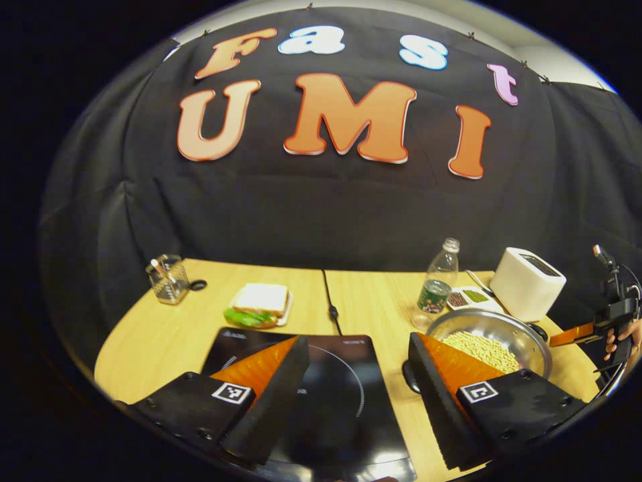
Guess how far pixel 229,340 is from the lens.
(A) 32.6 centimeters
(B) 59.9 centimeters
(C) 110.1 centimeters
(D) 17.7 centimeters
A
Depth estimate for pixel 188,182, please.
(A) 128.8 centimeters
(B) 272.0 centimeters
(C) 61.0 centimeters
C
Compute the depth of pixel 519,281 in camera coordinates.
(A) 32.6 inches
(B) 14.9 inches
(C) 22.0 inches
B
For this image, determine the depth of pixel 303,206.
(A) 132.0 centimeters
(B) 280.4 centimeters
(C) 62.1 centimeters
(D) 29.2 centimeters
C
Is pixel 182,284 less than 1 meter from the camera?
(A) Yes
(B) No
A
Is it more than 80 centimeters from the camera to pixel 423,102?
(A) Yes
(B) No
B
